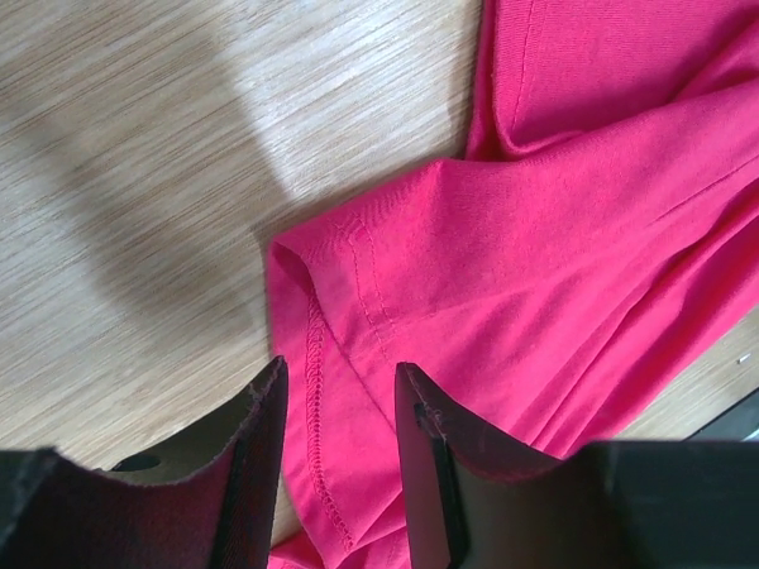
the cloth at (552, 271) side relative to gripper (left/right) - right
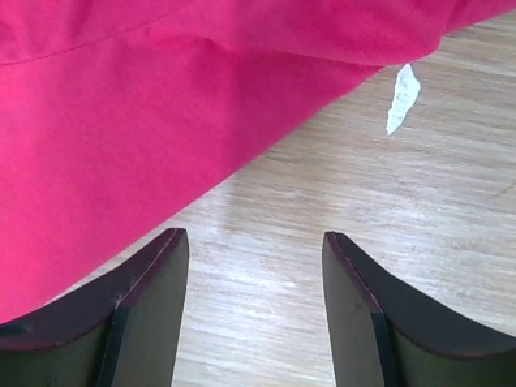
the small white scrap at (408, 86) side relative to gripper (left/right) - right
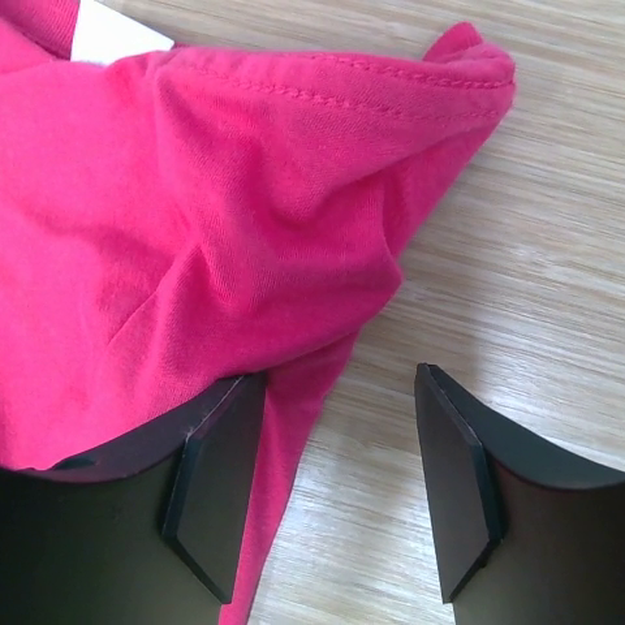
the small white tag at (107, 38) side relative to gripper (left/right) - left
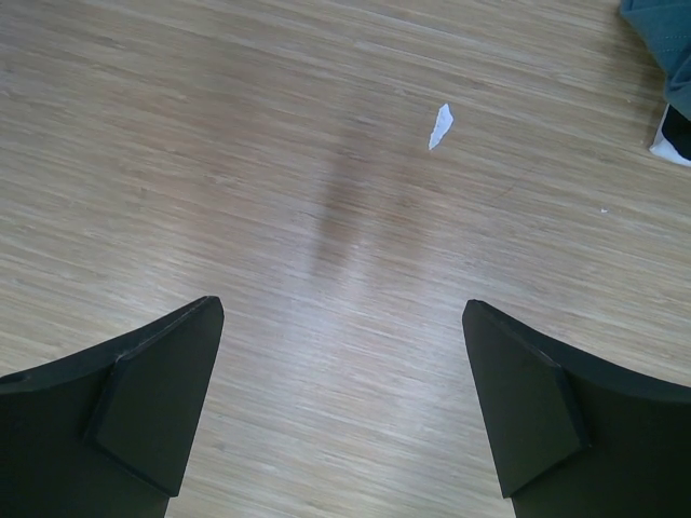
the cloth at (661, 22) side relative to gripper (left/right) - right
